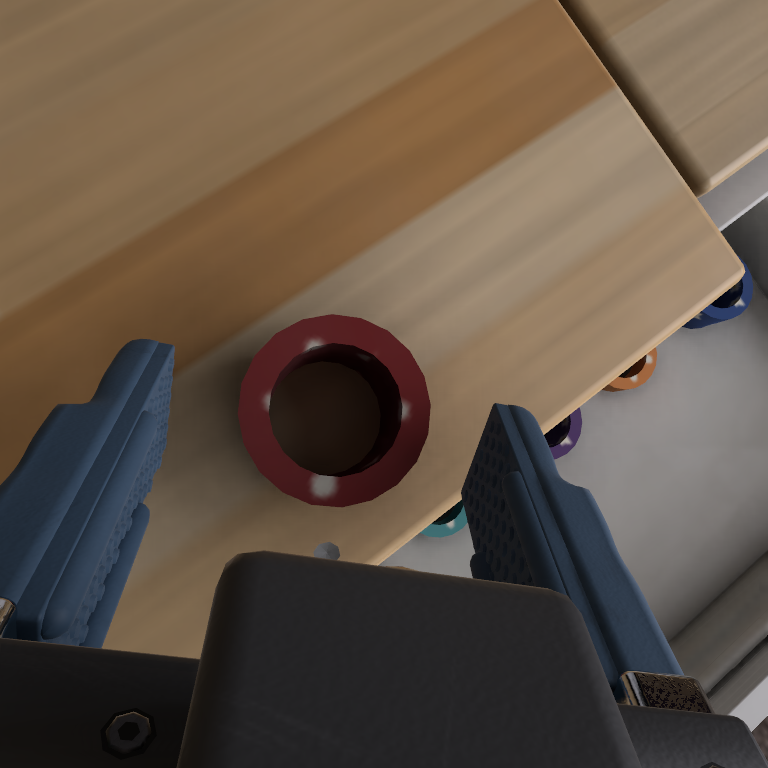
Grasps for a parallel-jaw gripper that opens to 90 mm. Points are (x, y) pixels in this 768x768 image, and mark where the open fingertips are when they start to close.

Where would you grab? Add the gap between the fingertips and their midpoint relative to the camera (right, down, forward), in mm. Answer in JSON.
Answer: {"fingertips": [[257, 310], [398, 521]], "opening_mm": 69, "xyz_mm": [-15, 9, 180]}

